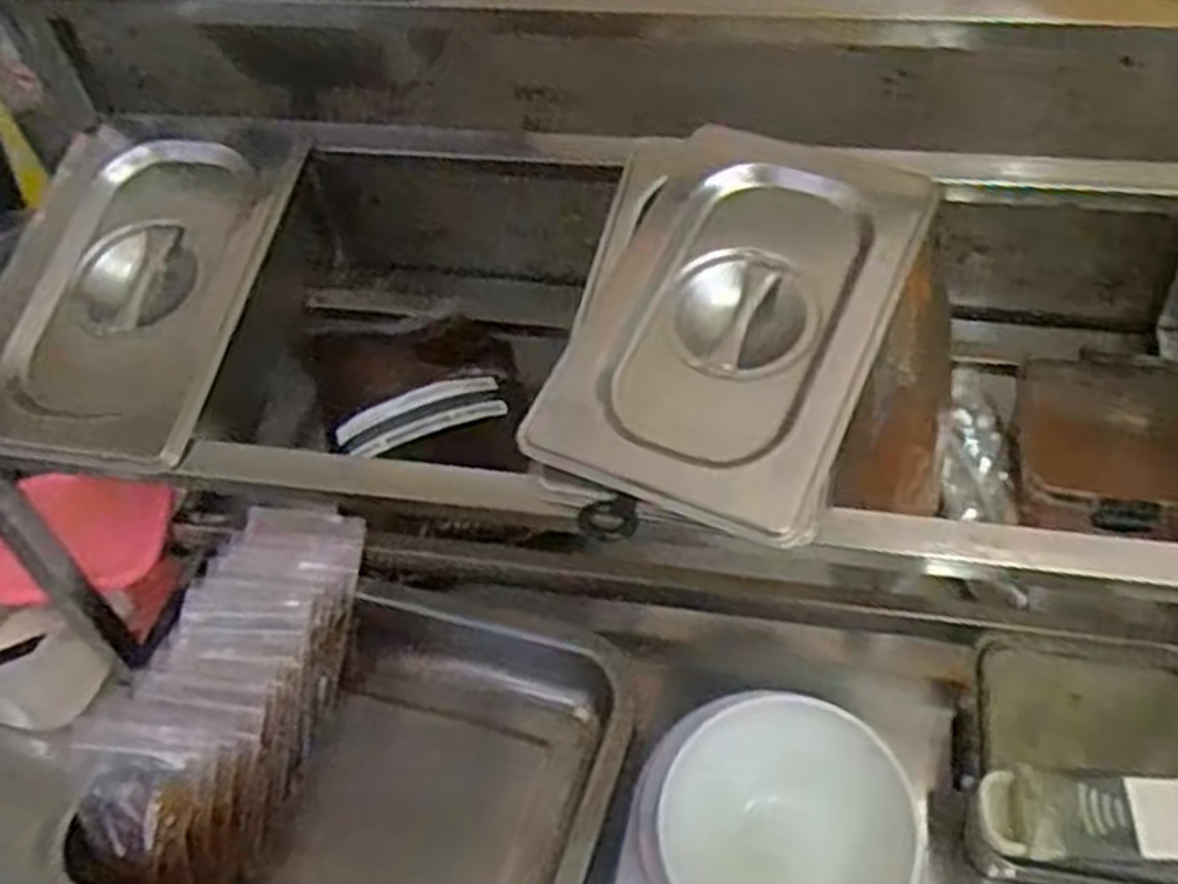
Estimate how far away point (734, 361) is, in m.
0.42
